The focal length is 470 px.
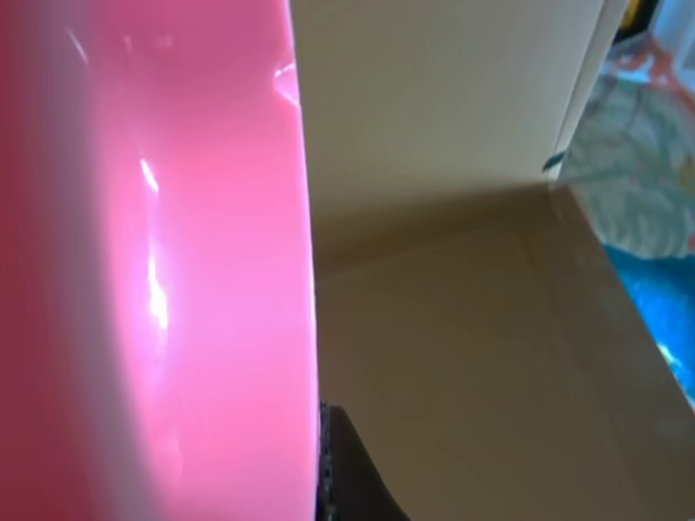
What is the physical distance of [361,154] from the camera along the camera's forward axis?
0.724 meters

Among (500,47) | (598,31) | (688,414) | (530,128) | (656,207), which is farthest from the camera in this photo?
(656,207)

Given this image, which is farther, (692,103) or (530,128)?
(692,103)

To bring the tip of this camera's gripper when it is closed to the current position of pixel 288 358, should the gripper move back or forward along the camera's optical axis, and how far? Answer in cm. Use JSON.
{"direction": "back", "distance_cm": 2.2}

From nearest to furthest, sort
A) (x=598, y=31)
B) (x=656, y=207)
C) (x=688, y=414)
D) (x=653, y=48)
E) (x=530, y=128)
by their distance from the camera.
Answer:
(x=598, y=31), (x=530, y=128), (x=688, y=414), (x=656, y=207), (x=653, y=48)

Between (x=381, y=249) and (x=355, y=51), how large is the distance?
0.545m

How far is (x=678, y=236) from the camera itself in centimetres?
243.9

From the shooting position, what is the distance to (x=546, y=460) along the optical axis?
869 millimetres

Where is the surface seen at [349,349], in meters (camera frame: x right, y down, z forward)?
(0.003, 0.188, 0.995)

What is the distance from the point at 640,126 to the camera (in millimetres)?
2597

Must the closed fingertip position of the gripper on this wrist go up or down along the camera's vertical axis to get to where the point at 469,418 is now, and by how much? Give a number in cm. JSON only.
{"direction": "down", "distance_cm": 27.0}

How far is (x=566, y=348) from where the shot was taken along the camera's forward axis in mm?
929

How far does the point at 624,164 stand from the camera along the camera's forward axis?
8.431 feet

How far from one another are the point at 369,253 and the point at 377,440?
1.272ft

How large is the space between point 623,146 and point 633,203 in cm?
31.9

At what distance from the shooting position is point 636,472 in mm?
845

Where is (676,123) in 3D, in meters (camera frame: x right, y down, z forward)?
(1.725, -0.718, 2.558)

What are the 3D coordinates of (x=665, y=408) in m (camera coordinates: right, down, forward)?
(0.568, 0.266, 0.870)

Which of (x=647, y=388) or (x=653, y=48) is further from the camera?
(x=653, y=48)

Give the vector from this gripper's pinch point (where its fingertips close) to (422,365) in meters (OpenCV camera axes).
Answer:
(0.157, 0.179, 0.870)

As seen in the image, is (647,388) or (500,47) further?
(647,388)

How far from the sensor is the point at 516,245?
1.012 meters

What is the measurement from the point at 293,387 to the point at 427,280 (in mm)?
970

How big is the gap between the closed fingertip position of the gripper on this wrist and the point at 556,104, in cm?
78.5

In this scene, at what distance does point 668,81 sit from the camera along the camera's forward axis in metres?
2.617

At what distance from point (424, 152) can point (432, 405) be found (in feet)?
1.608

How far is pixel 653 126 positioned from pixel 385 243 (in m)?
2.288
